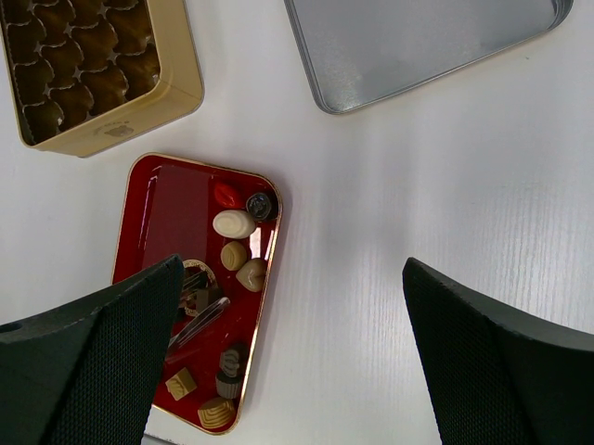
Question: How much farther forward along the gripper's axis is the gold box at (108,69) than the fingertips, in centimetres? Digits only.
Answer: 23.5

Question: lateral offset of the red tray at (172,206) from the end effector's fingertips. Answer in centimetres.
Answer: 12.3 to the left

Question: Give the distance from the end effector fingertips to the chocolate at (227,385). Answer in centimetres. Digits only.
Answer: 21.9

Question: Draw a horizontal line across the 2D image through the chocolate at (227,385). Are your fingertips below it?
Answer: no

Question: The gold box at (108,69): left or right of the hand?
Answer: left

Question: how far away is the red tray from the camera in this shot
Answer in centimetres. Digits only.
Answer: 35.9

